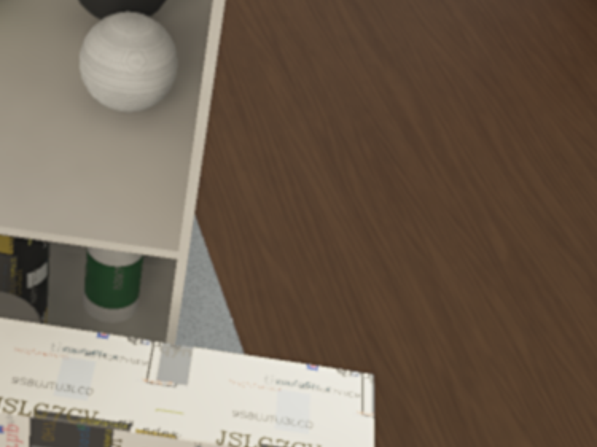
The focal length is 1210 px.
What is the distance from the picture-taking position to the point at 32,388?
1.770ft

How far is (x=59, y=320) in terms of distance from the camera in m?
0.95

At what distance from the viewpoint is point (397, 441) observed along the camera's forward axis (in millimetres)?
2076

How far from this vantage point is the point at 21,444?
540 millimetres
